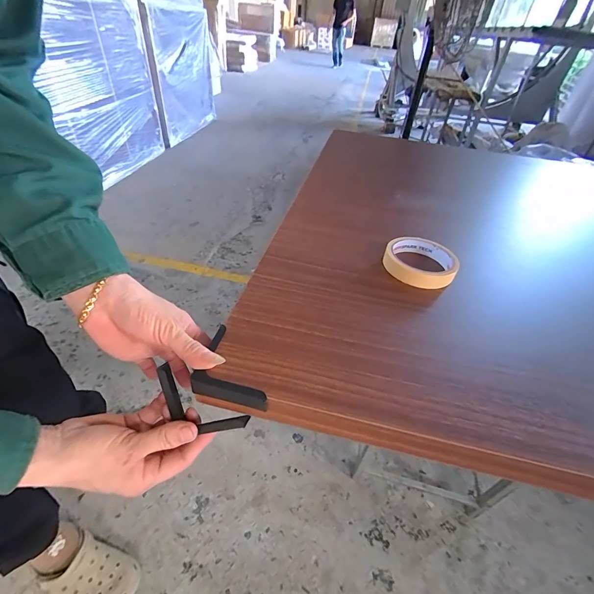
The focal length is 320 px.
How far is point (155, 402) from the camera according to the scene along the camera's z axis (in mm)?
303

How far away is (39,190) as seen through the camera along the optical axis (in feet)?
0.794

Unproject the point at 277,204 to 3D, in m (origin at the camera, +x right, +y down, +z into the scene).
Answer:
(-0.128, -0.610, 2.083)

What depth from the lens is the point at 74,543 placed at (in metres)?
0.603

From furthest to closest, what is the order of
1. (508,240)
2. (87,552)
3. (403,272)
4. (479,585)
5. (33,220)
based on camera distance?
(508,240) → (479,585) → (87,552) → (403,272) → (33,220)

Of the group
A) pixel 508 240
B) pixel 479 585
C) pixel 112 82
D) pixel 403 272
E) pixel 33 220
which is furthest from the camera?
pixel 112 82

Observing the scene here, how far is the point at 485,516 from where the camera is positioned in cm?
77.0

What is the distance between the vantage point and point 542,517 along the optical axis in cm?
77.4

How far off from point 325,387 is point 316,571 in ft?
2.074

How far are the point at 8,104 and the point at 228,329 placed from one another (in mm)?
237

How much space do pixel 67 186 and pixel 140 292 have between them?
0.102 meters

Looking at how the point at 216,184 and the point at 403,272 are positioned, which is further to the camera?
the point at 216,184

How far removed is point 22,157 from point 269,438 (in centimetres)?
80.3

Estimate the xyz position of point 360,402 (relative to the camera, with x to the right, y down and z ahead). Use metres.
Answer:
(0.053, 0.087, 0.260)

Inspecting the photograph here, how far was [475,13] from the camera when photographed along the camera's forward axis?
149.4 cm

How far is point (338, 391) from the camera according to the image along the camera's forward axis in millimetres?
267

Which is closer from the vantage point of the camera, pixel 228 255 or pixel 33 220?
pixel 33 220

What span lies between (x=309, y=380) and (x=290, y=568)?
24.76 inches

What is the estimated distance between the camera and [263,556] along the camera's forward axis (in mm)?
671

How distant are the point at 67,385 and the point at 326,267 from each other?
0.599m

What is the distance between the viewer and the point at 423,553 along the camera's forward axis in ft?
2.284

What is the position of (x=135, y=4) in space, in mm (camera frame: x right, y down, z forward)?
(-1039, -1875, 2024)

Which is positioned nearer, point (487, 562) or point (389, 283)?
point (389, 283)
